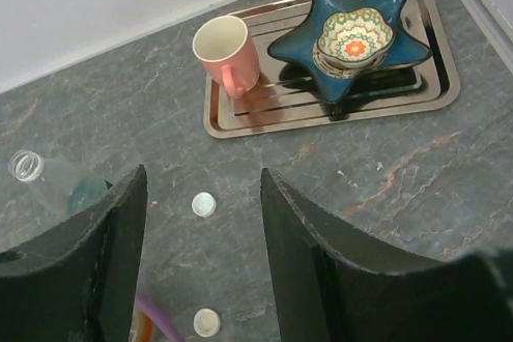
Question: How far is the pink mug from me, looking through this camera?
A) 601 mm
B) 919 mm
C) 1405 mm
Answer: A) 601 mm

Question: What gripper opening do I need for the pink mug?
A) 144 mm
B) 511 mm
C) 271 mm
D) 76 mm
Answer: D) 76 mm

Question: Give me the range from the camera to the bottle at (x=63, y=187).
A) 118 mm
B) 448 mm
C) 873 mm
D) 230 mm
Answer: B) 448 mm

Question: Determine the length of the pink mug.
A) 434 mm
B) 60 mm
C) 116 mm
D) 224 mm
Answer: C) 116 mm

